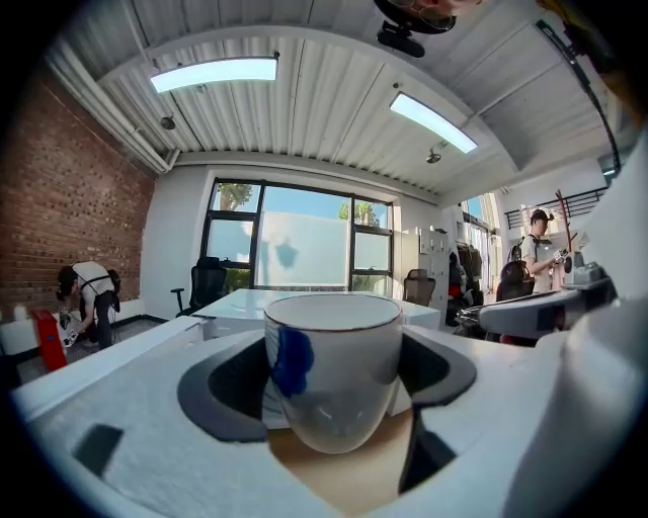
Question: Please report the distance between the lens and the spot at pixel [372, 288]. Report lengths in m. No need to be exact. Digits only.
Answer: 2.86

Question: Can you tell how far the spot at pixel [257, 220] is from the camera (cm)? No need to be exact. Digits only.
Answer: 241

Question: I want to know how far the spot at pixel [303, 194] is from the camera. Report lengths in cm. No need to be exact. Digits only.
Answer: 266

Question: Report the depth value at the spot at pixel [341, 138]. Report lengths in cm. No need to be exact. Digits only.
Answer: 181

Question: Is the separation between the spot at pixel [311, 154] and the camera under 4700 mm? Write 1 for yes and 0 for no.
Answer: 1

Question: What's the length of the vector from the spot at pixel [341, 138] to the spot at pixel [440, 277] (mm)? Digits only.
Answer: 2821

